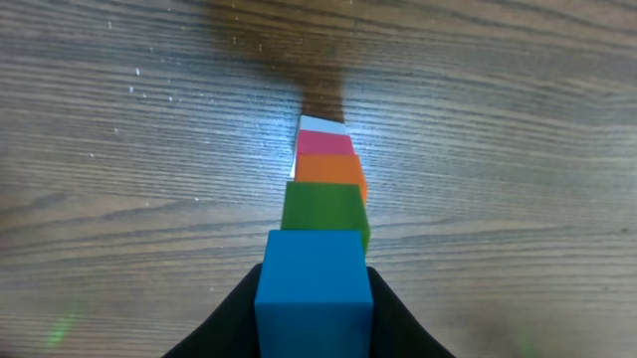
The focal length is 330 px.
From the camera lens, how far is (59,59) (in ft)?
0.54

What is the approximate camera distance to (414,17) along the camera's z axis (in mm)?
160

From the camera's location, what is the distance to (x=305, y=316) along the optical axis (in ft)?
0.24

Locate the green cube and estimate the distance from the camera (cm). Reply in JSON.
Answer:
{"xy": [323, 208], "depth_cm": 10.2}

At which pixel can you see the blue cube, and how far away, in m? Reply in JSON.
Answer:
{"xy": [313, 273], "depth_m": 0.078}

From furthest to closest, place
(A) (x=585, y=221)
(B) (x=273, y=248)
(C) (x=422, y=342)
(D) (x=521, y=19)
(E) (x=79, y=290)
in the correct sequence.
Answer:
(E) (x=79, y=290), (A) (x=585, y=221), (D) (x=521, y=19), (B) (x=273, y=248), (C) (x=422, y=342)

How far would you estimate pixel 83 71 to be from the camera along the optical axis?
0.552 feet

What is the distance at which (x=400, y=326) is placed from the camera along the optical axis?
0.06 meters

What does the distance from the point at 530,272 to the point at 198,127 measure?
0.26 m

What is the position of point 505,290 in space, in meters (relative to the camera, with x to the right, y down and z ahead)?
(0.150, 0.087, 0.258)

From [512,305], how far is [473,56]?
21.1 cm

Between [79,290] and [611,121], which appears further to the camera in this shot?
[79,290]

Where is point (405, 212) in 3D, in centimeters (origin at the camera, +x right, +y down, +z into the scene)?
(5.9, 2.0, 21.8)

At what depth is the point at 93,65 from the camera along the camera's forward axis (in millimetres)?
167

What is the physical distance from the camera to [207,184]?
203 millimetres

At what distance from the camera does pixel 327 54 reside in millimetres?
167

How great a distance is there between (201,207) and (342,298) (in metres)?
0.16

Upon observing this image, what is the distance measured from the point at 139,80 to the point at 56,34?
1.63 inches

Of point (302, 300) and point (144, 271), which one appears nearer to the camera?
point (302, 300)
